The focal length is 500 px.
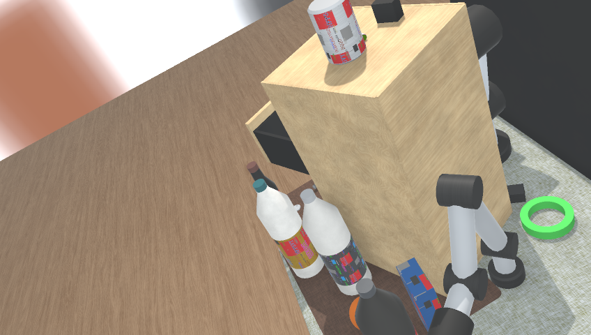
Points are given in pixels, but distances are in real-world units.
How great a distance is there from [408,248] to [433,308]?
0.147 metres

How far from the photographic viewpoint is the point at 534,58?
1.139 m

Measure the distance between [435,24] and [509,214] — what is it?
0.547 m

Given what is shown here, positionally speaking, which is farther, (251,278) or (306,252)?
(251,278)

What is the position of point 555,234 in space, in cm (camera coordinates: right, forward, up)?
(57.0, 109.6, -14.7)

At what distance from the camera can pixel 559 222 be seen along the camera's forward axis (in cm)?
110.1

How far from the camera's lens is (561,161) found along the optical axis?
1.256 metres

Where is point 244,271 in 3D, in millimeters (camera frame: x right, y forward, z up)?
(-273, 2674, -556)

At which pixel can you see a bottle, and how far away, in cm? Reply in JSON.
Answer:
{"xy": [286, 230], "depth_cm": 120.8}

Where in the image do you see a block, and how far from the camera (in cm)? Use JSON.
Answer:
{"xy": [387, 10], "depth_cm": 94.2}

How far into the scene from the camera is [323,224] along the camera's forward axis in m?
1.075

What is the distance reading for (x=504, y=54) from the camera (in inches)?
49.54

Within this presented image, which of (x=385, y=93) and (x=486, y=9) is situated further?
(x=486, y=9)

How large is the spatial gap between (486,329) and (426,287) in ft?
0.646

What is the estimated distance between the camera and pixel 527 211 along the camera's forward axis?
1.158 metres

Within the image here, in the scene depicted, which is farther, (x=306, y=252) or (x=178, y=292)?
(x=178, y=292)

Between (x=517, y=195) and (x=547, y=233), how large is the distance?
0.130m

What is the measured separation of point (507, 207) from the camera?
46.36 inches

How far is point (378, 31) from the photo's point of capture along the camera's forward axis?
3.119 ft
